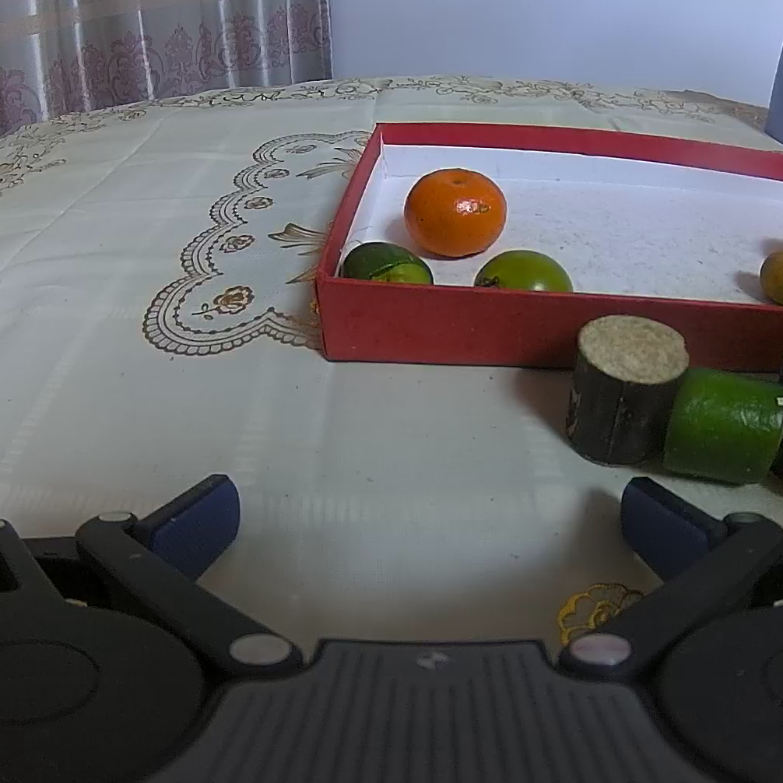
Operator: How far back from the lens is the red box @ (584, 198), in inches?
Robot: It's 12.6 in away.
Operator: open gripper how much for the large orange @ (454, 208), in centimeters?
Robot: I'd put it at 4.6 cm.
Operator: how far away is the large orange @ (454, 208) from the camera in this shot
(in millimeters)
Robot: Roughly 244 mm.
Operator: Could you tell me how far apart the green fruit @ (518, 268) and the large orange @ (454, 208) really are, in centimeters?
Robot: Somewhere around 6.2 cm.
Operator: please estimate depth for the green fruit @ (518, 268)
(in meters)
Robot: Around 0.195 m.
